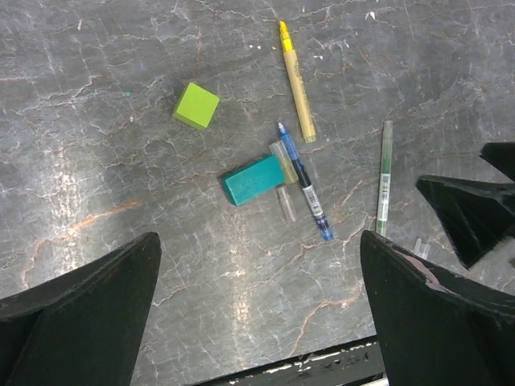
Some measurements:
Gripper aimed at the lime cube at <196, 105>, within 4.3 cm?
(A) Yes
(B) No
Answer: B
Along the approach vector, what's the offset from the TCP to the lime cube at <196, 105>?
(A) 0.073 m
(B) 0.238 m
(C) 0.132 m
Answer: C
